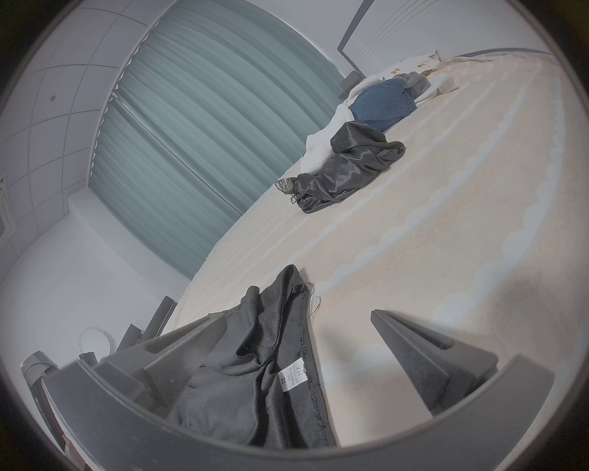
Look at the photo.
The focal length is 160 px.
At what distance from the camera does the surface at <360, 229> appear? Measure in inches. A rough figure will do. 6 inches
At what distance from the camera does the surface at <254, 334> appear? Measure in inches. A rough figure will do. 6 inches
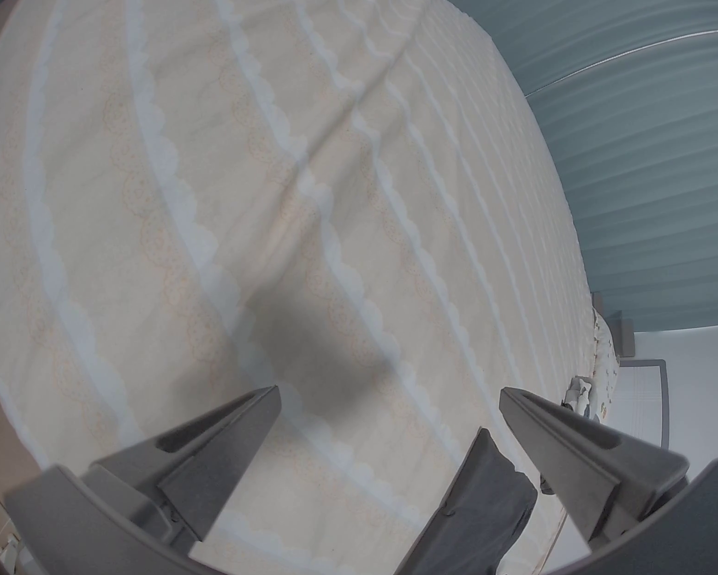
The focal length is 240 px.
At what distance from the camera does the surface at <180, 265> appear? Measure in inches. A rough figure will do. 4 inches
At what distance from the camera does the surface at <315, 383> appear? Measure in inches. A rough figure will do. 5 inches
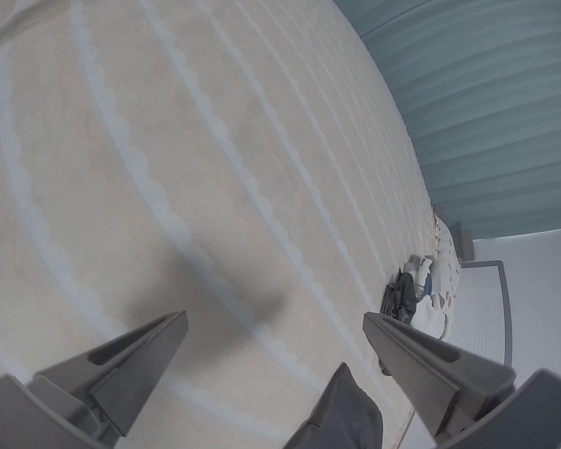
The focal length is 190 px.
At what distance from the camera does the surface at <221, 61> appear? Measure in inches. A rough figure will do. 6 inches
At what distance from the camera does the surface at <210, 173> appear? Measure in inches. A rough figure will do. 6 inches
